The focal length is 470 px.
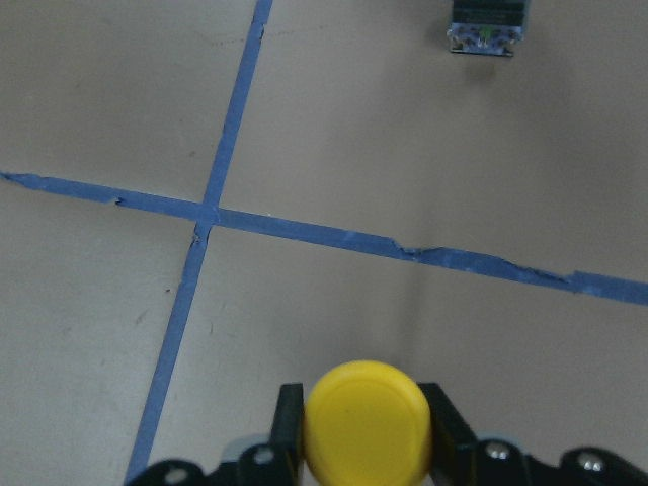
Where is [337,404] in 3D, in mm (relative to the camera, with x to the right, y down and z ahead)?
(4, 50, 145)

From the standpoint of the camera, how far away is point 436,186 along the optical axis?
234 millimetres

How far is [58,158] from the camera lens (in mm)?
292

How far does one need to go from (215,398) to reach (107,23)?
9.72 inches

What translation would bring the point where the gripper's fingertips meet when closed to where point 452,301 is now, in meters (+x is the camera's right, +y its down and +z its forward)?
(0.047, -0.030, 0.061)

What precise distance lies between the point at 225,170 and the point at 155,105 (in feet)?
0.21

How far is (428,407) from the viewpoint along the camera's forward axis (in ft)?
0.47

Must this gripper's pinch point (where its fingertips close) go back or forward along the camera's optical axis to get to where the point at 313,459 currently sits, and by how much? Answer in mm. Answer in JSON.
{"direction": "back", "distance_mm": 18}

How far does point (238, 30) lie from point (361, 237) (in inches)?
5.85

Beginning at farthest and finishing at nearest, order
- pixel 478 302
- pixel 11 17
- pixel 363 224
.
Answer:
pixel 11 17 > pixel 363 224 > pixel 478 302

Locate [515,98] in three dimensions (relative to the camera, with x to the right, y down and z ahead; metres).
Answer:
(0.094, -0.072, 0.233)

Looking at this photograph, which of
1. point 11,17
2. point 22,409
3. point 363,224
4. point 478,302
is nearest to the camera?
point 478,302

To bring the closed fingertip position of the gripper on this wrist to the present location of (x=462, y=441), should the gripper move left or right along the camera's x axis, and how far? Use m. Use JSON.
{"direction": "right", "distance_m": 0.023}

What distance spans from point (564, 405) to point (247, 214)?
17.6cm

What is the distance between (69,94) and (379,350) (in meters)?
0.25

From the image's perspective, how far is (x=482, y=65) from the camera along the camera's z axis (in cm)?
24.1

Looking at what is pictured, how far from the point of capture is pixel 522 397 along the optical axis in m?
0.21

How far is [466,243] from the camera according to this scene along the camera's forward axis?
0.738 ft

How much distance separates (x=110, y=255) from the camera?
26.9 centimetres

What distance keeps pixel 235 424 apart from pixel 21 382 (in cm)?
13.3

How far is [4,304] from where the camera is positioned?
0.916 feet

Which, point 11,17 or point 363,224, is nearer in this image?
point 363,224

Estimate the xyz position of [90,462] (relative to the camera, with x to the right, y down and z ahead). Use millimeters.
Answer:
(-124, 115, 247)

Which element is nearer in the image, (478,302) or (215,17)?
(478,302)

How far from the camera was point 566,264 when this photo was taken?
0.699 ft

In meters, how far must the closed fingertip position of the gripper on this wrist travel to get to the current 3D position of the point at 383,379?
0.02

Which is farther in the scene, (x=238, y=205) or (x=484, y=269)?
(x=238, y=205)
